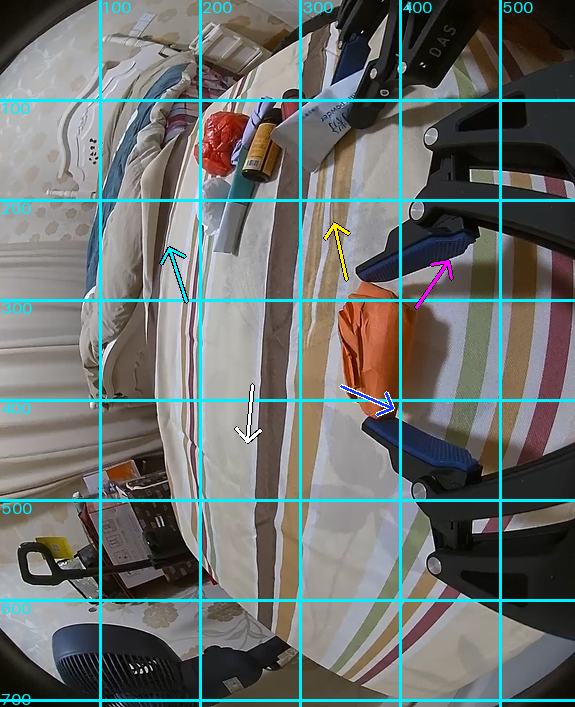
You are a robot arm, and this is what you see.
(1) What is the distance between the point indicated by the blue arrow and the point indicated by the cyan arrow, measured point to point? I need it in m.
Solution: 0.348 m.
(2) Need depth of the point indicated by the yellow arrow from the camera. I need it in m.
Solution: 0.152 m.
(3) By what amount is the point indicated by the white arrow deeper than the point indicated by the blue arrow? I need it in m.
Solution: 0.110 m.
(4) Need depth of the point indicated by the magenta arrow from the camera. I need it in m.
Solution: 0.110 m.
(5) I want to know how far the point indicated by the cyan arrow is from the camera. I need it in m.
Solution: 0.325 m.
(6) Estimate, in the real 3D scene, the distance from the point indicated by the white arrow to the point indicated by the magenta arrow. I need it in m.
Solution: 0.199 m.
